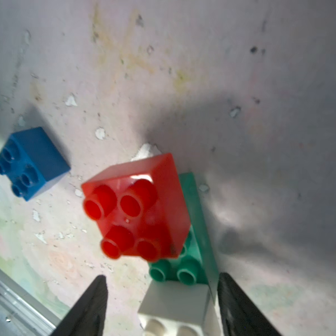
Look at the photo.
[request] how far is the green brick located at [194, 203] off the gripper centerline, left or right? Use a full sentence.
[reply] The left/right displacement of the green brick located at [194, 203] relative to the tool tip is 1.9 cm to the right.
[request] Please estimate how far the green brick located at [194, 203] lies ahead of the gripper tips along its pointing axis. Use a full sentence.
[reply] Depth-wise, along the approach, the green brick located at [194, 203] lies in front of the fingers by 1.6 cm.
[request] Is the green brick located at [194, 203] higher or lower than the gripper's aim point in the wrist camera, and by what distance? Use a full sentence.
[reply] In gripper coordinates, the vertical delta from the gripper's pointing axis to the green brick located at [194, 203] is 3.2 cm up.
